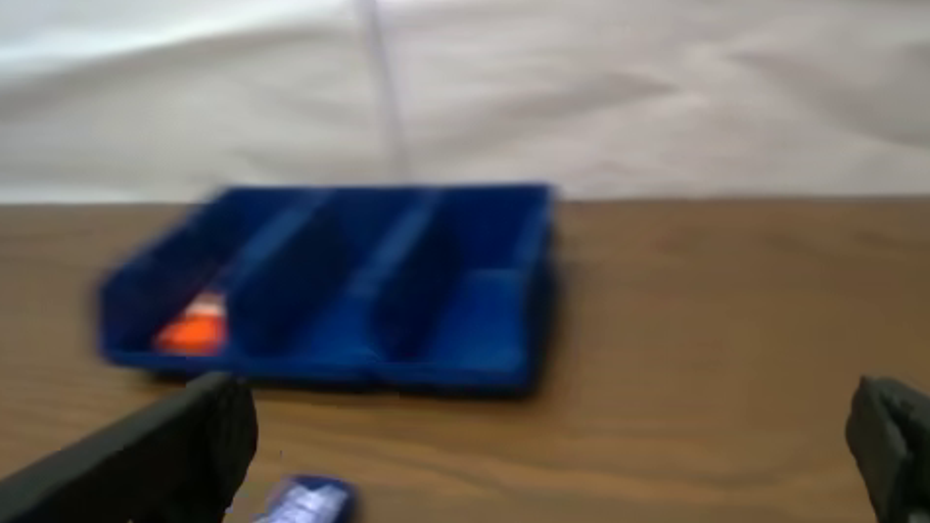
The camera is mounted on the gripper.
- How far is the blue plastic three-bay tray seen at column 380, row 281 from my fingertips?
- 32.3 centimeters
